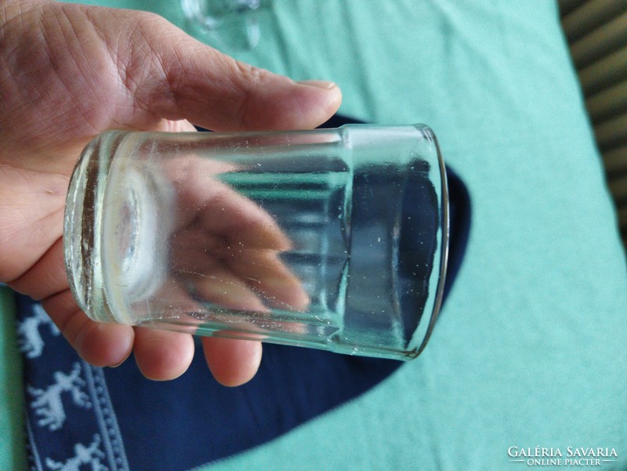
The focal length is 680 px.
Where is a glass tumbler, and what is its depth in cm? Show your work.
Pixel: (265, 235)
Endpoints: (64, 225), (447, 244)
Apparent size = √((447 − 64)² + (244 − 225)²) = 383 px
Actual size ≈ 10.3 cm
Depth = focal length × actual size ÷ apparent size = 680 × 10.3 ÷ 383 = 18.3 cm
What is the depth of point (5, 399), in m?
0.272
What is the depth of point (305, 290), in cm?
17.9
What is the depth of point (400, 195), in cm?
17.0
